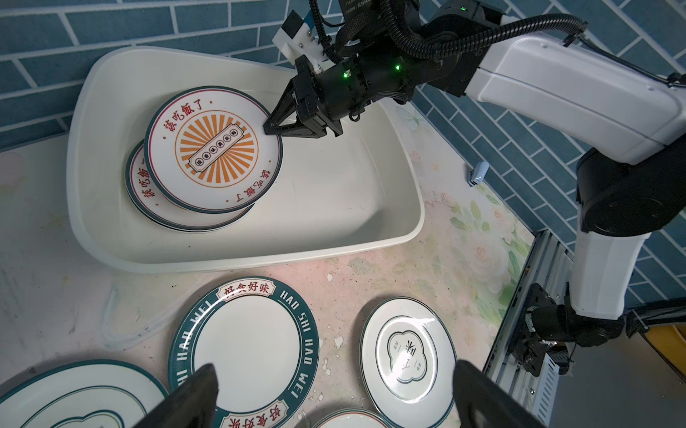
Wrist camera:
In this picture, how far from the camera is the plastic bin near (259, 259)?
282mm
The surface at (341, 293): less than 700mm from camera? Yes or no?
yes
Which is closer: the surface at (61, 275), the surface at (521, 314)?
the surface at (61, 275)
What's the distance to the surface at (351, 381) from the camera position?
354mm
how much further back is the surface at (508, 268) compared to the surface at (618, 142)
353mm
Find the distance between the surface at (439, 224) and the camera.
546mm
